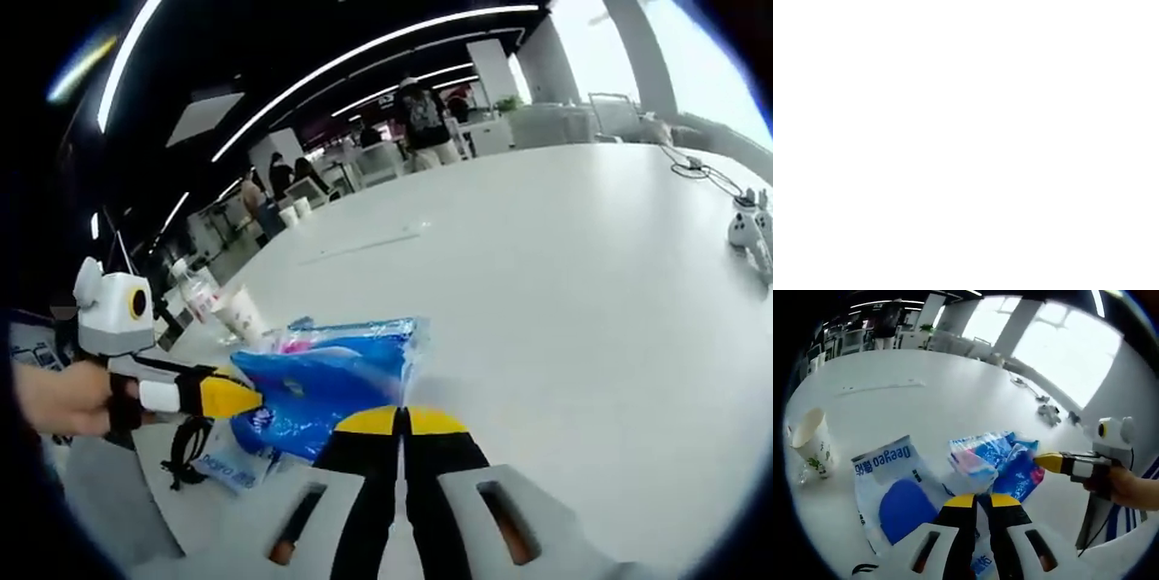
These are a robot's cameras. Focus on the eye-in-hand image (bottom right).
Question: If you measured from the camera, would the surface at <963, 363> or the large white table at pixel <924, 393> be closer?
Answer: the large white table at pixel <924, 393>

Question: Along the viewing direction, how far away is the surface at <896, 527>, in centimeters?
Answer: approx. 9.2 cm

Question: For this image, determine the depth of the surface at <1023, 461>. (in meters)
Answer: approx. 0.168 m

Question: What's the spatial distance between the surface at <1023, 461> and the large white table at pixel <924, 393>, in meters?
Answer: approx. 0.295 m

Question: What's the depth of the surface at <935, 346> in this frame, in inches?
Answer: approx. 39.9 in

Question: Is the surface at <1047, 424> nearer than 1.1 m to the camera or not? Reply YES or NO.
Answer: YES

